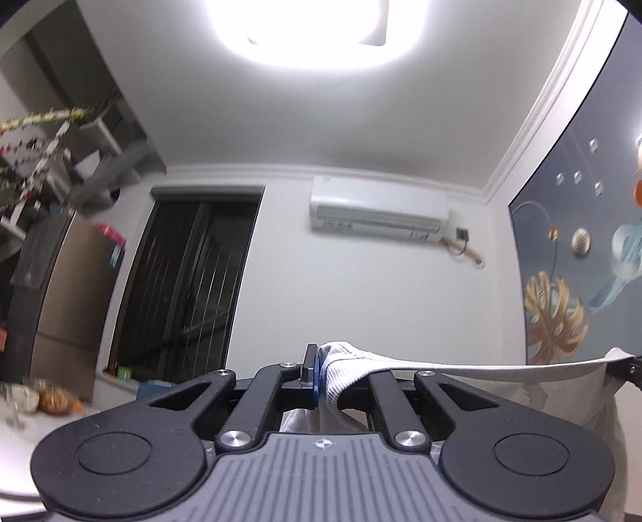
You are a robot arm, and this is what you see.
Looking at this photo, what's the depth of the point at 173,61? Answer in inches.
43.3 in
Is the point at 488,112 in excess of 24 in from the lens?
yep
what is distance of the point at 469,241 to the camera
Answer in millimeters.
1788 mm
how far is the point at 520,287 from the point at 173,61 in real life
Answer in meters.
2.196 m
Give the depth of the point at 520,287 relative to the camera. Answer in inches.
55.0 in
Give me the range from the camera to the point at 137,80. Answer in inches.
46.5 in
